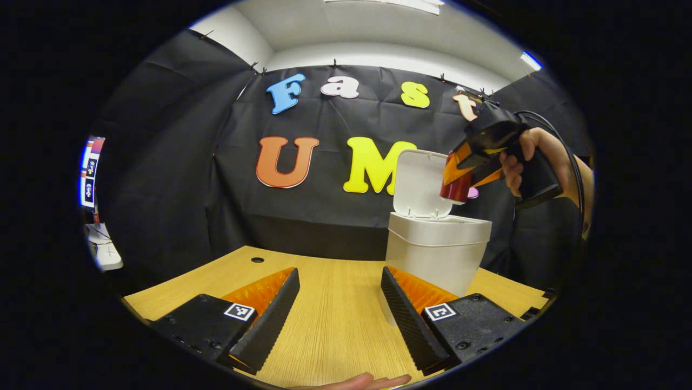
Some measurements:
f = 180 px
Q: What distance is the wooden desktop at pixel [335, 314] from the camera at?
A: 30.3cm
Q: What distance is the white garbage bin at pixel [437, 254] from the camera at?
A: 24.1cm
Q: What distance is the point at [342, 171] from the camera at?
A: 76.2cm
